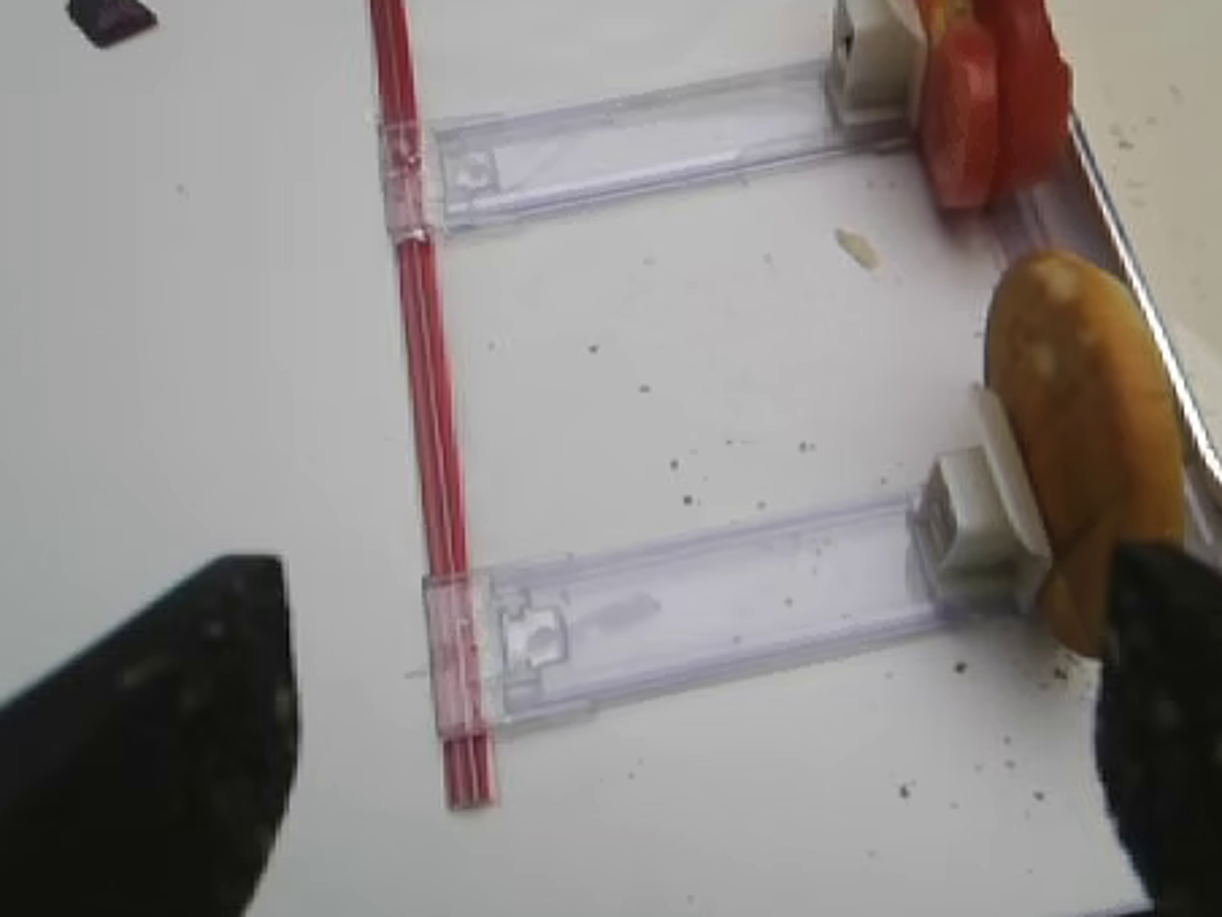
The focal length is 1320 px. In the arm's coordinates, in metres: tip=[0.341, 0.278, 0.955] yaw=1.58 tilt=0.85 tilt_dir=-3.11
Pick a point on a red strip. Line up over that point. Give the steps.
Red strip: at (404, 266)
Going straight down, the gripper lands at: (711, 869)
Gap right in the image: about -0.084 m
Gap up in the image: about 0.160 m
Image right, in the arm's axes = (cos(yaw), sin(yaw)) = (cos(1.58), sin(1.58)) = (-0.009, 1.000)
Image up, in the arm's axes = (-sin(yaw), cos(yaw)) = (-1.000, -0.009)
Move = gap right * image right + gap up * image up = -0.084 * (-0.009, 1.000) + 0.160 * (-1.000, -0.009) = (-0.159, -0.085) m
Target = tip + move = (0.341, 0.278) + (-0.159, -0.085) = (0.182, 0.193) m
Distance to move = sqrt((-0.159)^2 + (-0.085)^2) = 0.180 m
Lined up to begin with (within 0.02 m)? 0.180 >= 0.02, so no
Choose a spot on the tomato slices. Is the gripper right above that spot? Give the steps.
Tomato slices: at (982, 33)
Going straight down, the gripper lands at: (711, 869)
Gap right in the image: about 0.071 m
Gap up in the image: about 0.186 m
Image right, in the arm's axes = (cos(yaw), sin(yaw)) = (cos(1.58), sin(1.58)) = (-0.009, 1.000)
Image up, in the arm's axes = (-sin(yaw), cos(yaw)) = (-1.000, -0.009)
Move = gap right * image right + gap up * image up = 0.071 * (-0.009, 1.000) + 0.186 * (-1.000, -0.009) = (-0.187, 0.069) m
Target = tip + move = (0.341, 0.278) + (-0.187, 0.069) = (0.154, 0.347) m
Distance to move = sqrt((-0.187)^2 + 0.069^2) = 0.199 m
Lined up (within 0.02 m)? 0.199 >= 0.02, so no
